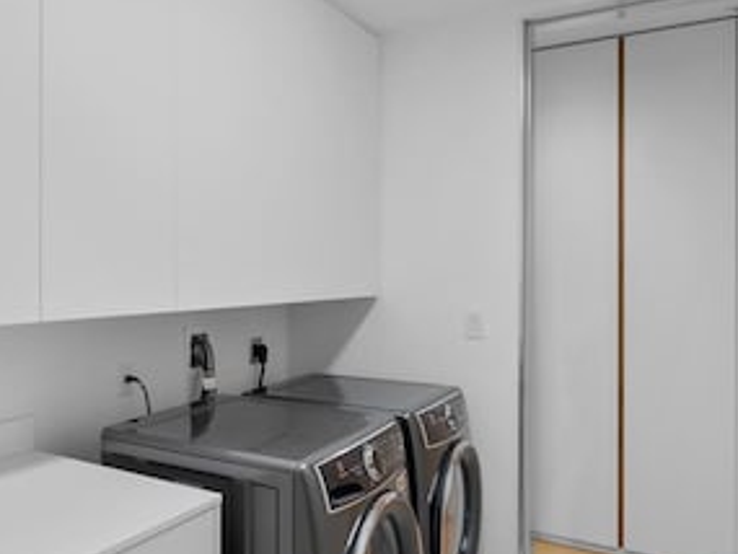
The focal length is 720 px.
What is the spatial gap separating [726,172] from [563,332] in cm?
90

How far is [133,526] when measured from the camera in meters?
1.31

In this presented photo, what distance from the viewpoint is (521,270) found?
2889mm

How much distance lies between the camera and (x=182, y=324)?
7.92ft

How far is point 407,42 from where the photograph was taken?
3054 millimetres

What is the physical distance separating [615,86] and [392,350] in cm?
151

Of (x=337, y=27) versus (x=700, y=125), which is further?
(x=700, y=125)

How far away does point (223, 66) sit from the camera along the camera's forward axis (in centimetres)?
202

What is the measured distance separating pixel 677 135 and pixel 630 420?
48.5 inches

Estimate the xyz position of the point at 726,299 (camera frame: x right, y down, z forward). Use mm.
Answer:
(1397, 89, 3389)

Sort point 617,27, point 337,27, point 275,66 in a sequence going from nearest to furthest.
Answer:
point 275,66, point 337,27, point 617,27

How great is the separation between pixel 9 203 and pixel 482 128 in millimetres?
2006

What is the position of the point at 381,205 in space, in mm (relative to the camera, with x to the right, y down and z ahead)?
(24, -298, 3096)

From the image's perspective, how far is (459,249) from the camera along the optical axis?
117 inches

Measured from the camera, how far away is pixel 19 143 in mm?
1340

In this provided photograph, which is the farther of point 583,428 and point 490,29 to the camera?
point 583,428

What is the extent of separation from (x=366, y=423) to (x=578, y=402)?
173 cm

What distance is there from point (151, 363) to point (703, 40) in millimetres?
2606

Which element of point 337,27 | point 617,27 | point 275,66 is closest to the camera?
point 275,66

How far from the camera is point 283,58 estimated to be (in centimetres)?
234

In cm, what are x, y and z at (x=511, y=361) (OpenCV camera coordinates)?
(49, 31, 289)

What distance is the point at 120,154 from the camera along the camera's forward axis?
1623 mm

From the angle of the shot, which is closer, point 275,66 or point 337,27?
point 275,66
